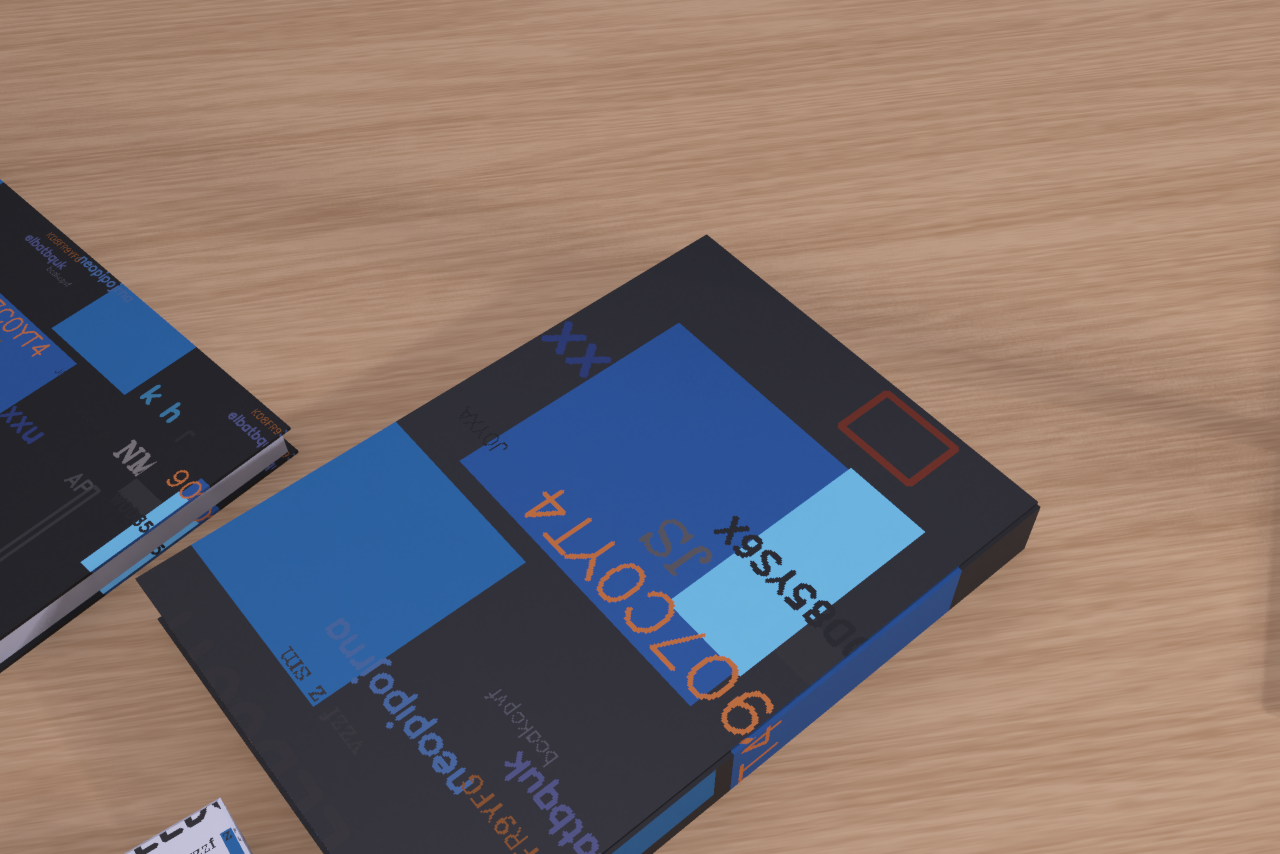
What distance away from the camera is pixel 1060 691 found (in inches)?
12.29

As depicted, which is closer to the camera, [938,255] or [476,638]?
[476,638]

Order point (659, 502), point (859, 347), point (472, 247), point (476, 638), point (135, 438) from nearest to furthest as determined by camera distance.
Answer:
point (476, 638), point (659, 502), point (135, 438), point (859, 347), point (472, 247)

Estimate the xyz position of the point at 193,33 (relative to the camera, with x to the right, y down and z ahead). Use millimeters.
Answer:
(-151, -133, 465)

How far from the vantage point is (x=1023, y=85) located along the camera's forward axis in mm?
446

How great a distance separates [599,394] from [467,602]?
0.066 m

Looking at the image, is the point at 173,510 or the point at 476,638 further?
the point at 173,510

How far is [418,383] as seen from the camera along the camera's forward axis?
0.369 metres

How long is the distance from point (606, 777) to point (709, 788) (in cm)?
2.3

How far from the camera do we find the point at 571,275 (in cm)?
39.4

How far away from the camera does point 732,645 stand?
29.9 cm

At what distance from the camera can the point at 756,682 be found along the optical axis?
293 mm

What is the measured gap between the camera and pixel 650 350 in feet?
1.152

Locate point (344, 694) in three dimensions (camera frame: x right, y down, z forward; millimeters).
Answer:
(-63, 57, 292)

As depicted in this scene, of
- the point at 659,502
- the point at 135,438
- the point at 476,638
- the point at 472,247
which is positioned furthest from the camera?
the point at 472,247

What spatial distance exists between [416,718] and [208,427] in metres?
0.105

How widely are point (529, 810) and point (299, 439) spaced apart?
0.129 metres

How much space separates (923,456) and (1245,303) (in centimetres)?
12.3

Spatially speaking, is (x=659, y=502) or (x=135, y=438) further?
(x=135, y=438)

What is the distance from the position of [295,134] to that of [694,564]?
21.0cm

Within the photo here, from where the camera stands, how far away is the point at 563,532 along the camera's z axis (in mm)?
317

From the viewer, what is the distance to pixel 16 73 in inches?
17.81

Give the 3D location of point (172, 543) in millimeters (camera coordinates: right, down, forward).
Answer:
(-114, 28, 337)
